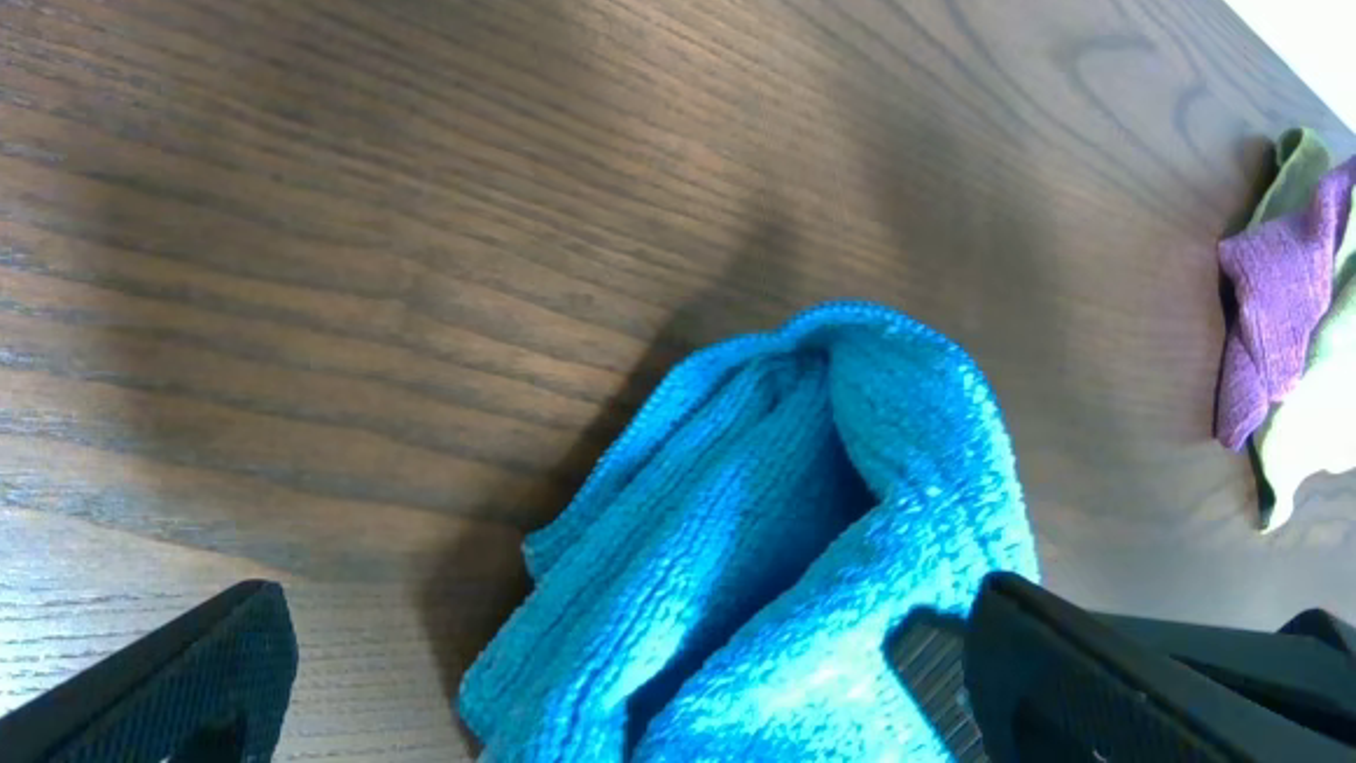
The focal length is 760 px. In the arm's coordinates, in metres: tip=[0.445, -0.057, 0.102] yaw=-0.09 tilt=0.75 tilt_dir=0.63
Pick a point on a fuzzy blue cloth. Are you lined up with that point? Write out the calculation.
Fuzzy blue cloth: pixel (792, 509)
Spot straight below the gripper: (353, 481)
Error right in the image ≈ 0.083 m
Error up in the image ≈ -0.004 m
Image right, in the arm's axes = (cos(yaw), sin(yaw)) = (cos(-0.09), sin(-0.09)) = (0.996, -0.090)
Image up, in the arm's axes = (-sin(yaw), cos(yaw)) = (0.090, 0.996)
Move = error right * image right + error up * image up = 0.083 * (0.996, -0.090) + (-0.004) * (0.090, 0.996) = (0.082, -0.011) m
Target = tip + move = (0.445, -0.057) + (0.082, -0.011) = (0.527, -0.068) m
Length of the move = sqrt(0.082^2 + (-0.011)^2) = 0.083 m
Lined up (within 0.02 m)? 0.083 >= 0.02, so no
